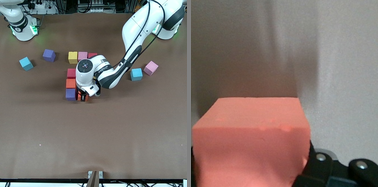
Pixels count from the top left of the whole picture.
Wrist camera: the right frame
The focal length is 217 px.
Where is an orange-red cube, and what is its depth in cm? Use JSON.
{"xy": [250, 148], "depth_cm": 10.9}
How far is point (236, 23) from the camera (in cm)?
15.1
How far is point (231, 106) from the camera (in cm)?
14.2
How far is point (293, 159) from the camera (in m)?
0.11
